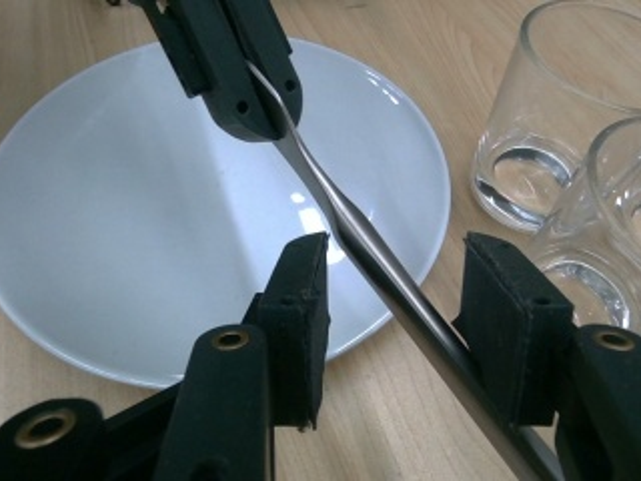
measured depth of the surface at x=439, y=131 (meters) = 0.252
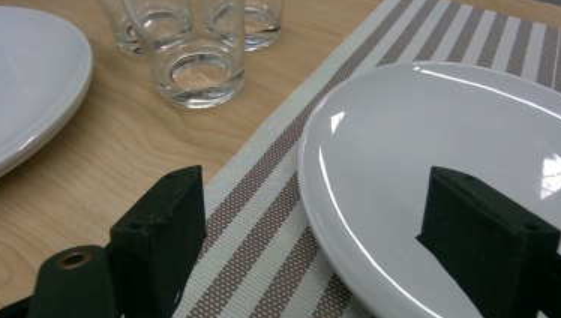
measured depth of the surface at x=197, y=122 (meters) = 0.215
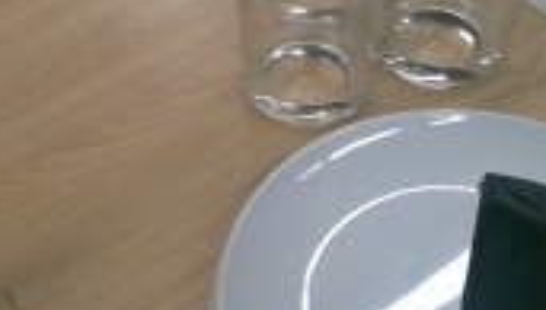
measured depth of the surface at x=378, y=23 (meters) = 0.328
